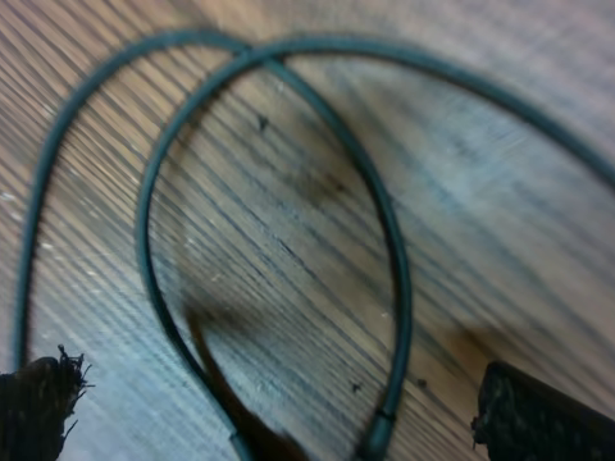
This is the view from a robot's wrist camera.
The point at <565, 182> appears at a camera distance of 4.3 inches.
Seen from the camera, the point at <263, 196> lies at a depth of 4.6 inches.
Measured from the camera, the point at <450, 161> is 4.3 inches away.
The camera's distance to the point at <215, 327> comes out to 4.8 inches.
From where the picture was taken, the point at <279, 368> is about 4.8 inches away.
